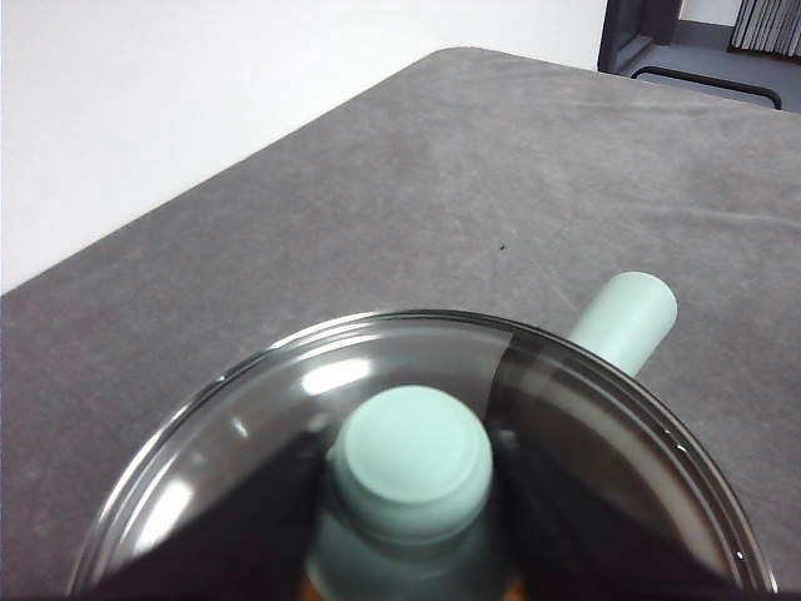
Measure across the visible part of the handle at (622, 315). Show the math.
Physical size ~ 3.1 cm
Edges: (596, 295), (660, 343)
Apparent size = sqrt((660 - 596)**2 + (343 - 295)**2) = 80 px
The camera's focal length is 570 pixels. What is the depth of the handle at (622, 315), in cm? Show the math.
Distance from the camera = focal length * physical size / apparent size = 570 * 3.1 / 80 = 22.1 cm
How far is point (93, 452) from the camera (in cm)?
32.4
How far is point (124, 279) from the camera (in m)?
0.43
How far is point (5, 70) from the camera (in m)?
0.38
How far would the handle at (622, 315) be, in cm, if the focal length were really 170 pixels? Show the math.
Distance from the camera = focal length * physical size / apparent size = 170 * 3.1 / 80 = 6.6 cm
